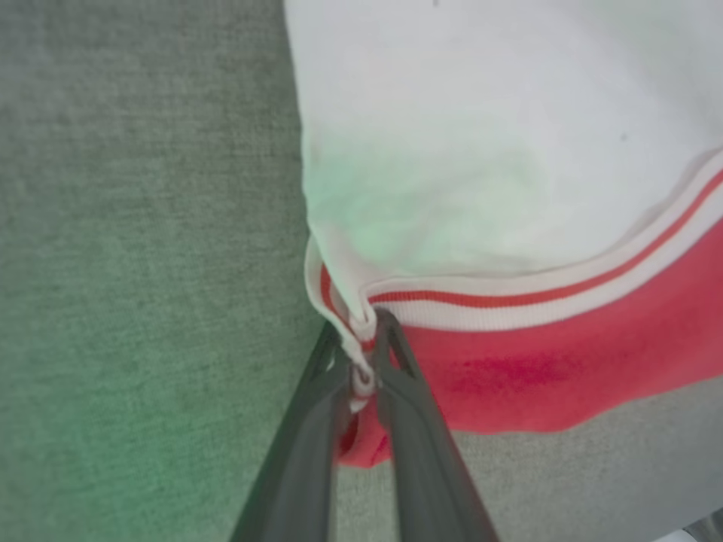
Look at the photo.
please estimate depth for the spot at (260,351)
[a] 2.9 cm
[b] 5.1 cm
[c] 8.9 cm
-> c
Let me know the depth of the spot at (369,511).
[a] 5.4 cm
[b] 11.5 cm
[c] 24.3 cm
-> b
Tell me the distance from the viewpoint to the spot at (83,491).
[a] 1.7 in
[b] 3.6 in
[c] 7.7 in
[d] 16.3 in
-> b
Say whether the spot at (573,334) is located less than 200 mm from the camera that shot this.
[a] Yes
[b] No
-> a
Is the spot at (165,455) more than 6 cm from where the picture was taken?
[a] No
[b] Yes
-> b
